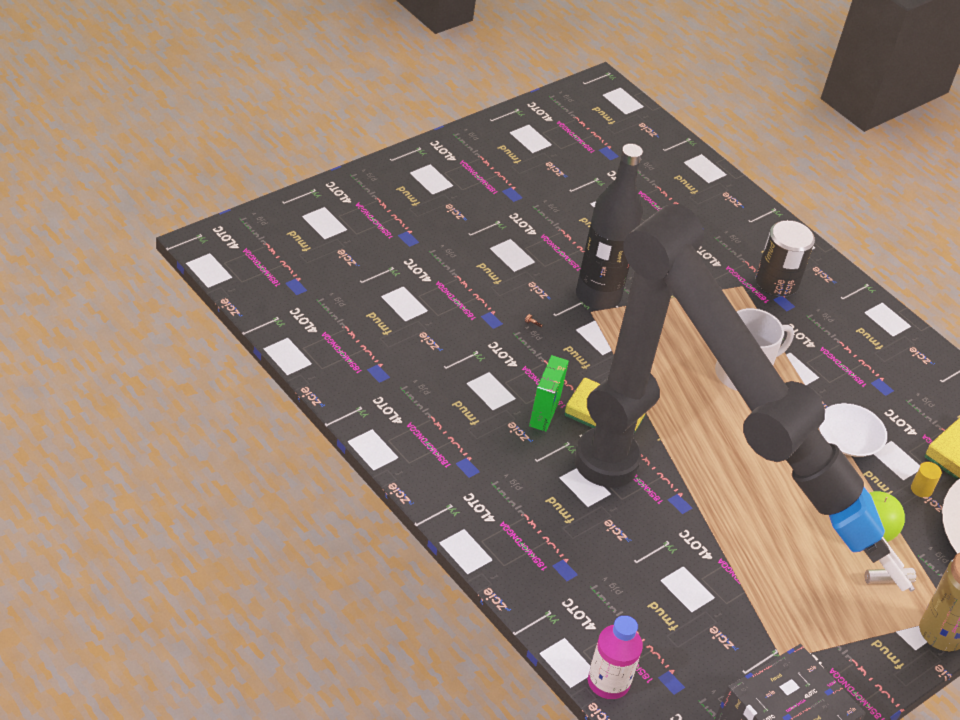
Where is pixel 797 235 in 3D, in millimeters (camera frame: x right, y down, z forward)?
(518, -203, 2861)

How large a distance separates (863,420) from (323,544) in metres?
1.16

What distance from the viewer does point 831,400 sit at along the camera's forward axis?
2761 mm

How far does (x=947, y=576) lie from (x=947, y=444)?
0.37 m

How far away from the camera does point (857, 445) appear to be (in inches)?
106.01

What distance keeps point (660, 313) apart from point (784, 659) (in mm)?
484

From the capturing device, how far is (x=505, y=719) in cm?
318.2

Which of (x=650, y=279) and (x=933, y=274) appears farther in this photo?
(x=933, y=274)

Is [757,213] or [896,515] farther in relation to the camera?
[757,213]

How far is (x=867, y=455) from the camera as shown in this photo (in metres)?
2.66

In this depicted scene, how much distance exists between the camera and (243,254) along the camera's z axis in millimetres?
2830

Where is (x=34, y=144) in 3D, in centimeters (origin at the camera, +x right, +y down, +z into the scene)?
(-104.9, -50.7, 412.8)

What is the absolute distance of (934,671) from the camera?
95.14 inches

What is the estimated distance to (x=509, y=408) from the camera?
266.4 cm

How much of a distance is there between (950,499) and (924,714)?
2.742ft

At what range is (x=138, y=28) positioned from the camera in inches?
176.82

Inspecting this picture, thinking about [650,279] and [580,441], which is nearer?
[650,279]
